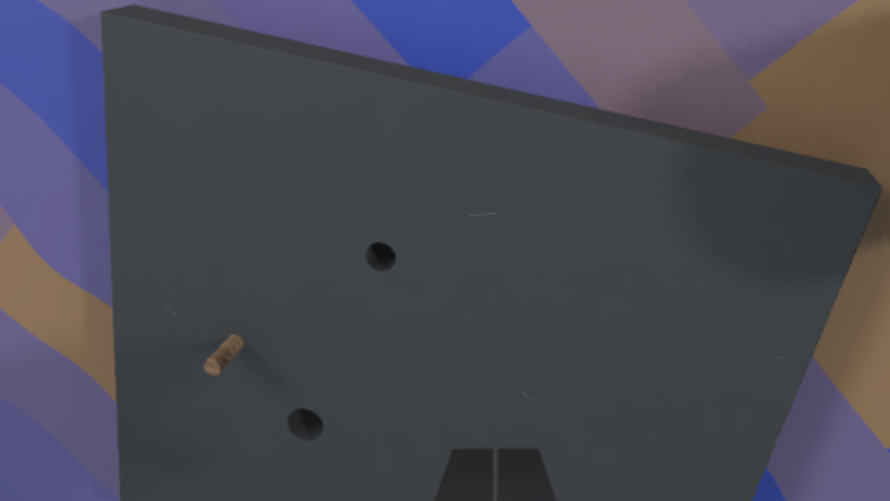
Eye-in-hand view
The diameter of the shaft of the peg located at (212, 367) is 0.4 cm.
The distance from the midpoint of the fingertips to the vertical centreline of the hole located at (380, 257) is 3.8 cm.
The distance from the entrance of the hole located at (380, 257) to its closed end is 0.8 cm.
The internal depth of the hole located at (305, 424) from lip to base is 0.7 cm.
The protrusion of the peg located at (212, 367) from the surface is 1.3 cm.
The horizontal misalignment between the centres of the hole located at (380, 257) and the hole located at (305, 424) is 5.5 cm.
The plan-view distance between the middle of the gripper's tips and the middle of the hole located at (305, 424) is 7.9 cm.
